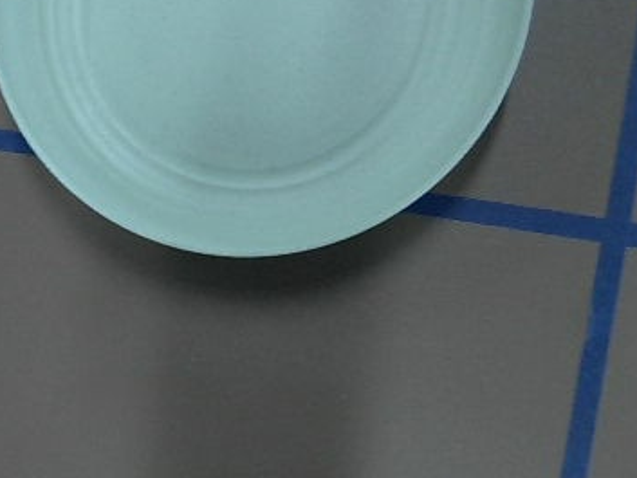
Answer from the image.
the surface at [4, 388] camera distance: 37.7 cm
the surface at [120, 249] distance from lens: 37.6 cm
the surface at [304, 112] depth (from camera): 37.0 cm
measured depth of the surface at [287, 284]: 37.0 cm
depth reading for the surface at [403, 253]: 36.8 cm
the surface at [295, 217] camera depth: 35.6 cm
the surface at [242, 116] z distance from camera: 37.1 cm
